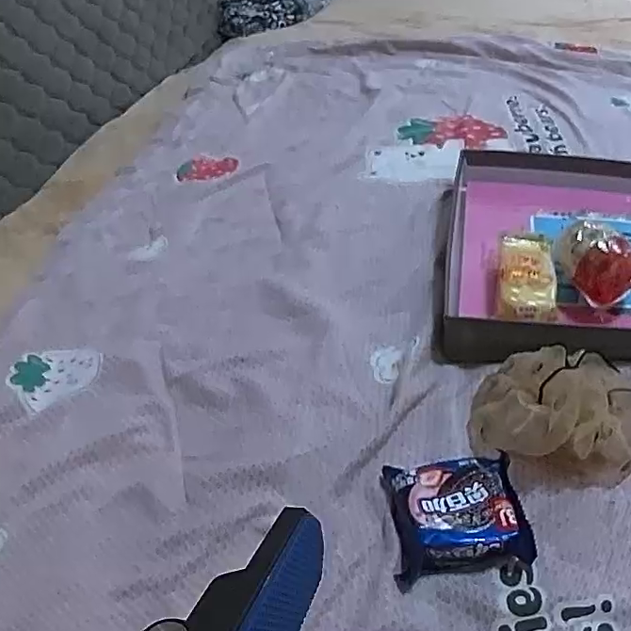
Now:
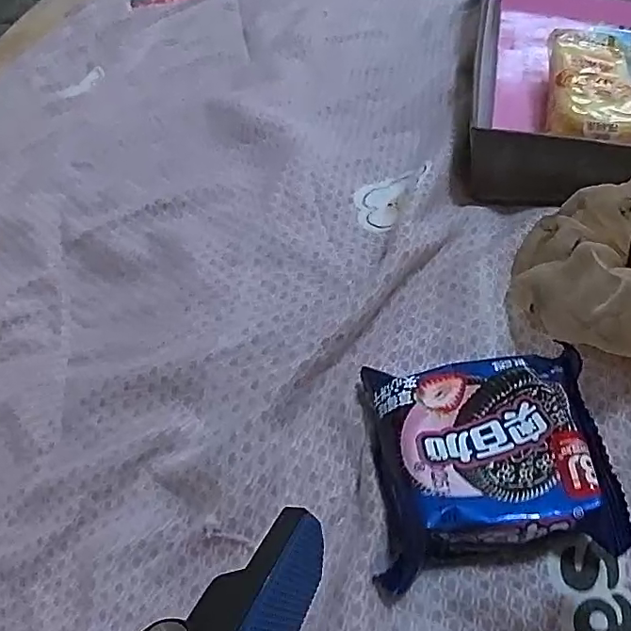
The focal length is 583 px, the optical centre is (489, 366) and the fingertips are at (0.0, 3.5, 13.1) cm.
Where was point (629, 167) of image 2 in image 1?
[543, 338]
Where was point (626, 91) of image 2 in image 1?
[548, 279]
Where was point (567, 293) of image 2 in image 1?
[502, 420]
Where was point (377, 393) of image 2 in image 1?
[393, 479]
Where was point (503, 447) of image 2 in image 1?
[464, 505]
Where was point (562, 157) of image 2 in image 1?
[503, 332]
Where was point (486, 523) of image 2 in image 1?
[454, 542]
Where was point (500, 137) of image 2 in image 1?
[463, 321]
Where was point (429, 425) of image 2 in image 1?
[424, 494]
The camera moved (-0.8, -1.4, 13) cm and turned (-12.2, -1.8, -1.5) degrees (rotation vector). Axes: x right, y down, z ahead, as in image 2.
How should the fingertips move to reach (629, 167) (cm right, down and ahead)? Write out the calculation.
In image 1: (543, 338)
Lens distortion: too large to triangulate
Estimated depth ≈ 21.8 cm
Right of the camera ≈ 5.6 cm
Down from the camera ≈ -7.9 cm
From the fingertips = (right, down, depth) − fingertips = (5.6, -7.9, 21.8) − (0.0, 3.5, 13.1) = (5.6, -11.4, 8.7) cm
If I closed now, would that point be between the fingertips? no
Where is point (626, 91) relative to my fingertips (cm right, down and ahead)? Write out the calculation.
In image 1: (548, 279)
Lens distortion: too large to triangulate
Estimated depth ≈ 24.0 cm
Right of the camera ≈ 6.3 cm
Down from the camera ≈ -12.5 cm
From the fingertips = (right, down, depth) − fingertips = (6.3, -12.5, 24.0) − (0.0, 3.5, 13.1) = (6.3, -16.0, 10.9) cm
If I closed now, would that point be between the fingertips? no
